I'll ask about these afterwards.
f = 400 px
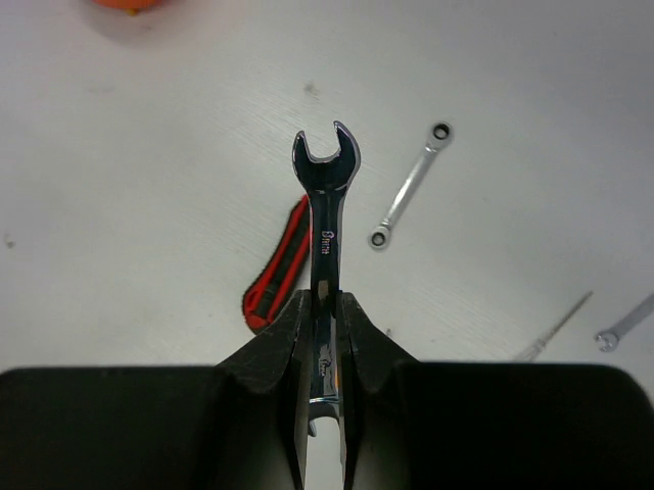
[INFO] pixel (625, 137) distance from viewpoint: 15 in
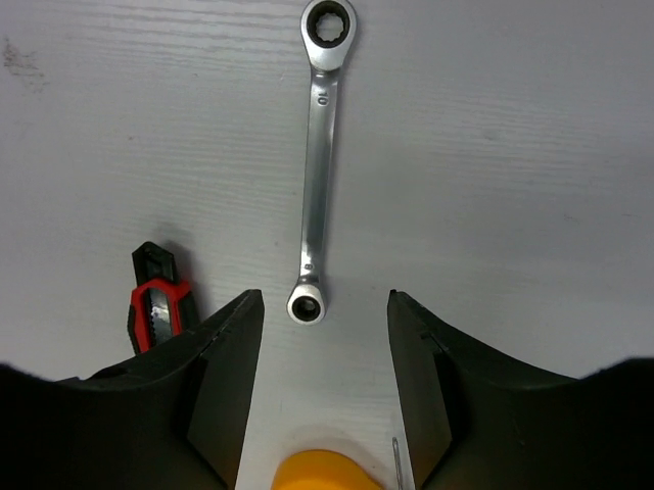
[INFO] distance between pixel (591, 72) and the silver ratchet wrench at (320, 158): 4 in
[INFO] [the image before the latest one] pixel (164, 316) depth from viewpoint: 16 in
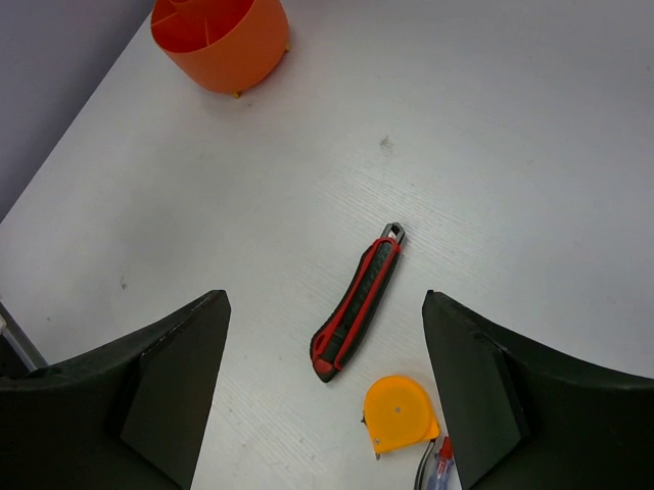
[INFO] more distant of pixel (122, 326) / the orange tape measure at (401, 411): pixel (122, 326)
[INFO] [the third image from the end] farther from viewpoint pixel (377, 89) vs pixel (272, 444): pixel (377, 89)
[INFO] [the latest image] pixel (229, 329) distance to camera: 17 in
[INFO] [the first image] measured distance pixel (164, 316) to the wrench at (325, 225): 12 in
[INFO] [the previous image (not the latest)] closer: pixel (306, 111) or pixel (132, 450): pixel (132, 450)
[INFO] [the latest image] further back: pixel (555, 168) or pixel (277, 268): pixel (277, 268)
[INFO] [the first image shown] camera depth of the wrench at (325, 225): 5 in
